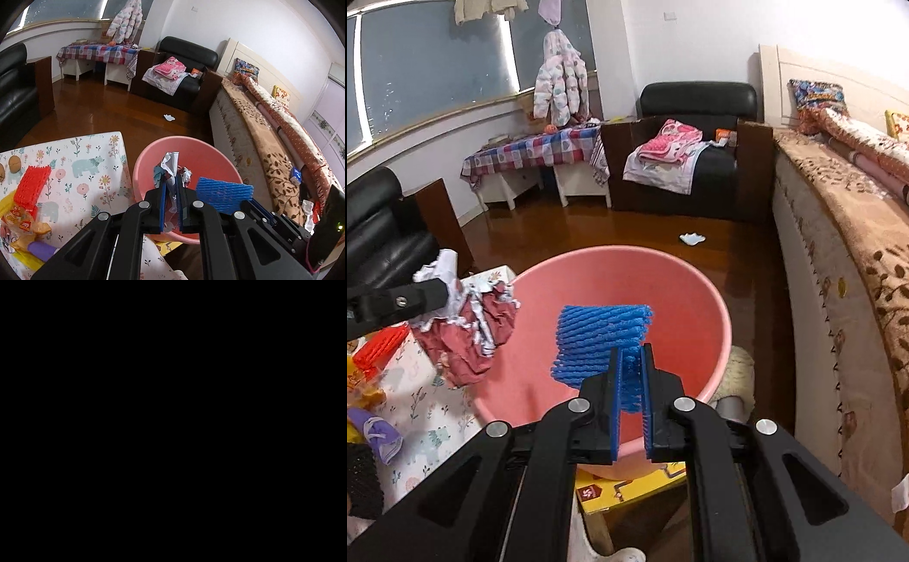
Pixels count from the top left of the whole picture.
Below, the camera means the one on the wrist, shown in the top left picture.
Camera distance of the crumpled wrapper seen at x=170, y=166? Answer in cm.
12.0
Camera distance of pixel x=149, y=203? Answer in cm.
7.8
Camera distance of the pink plastic basin seen at x=200, y=148? Answer in cm.
30.9
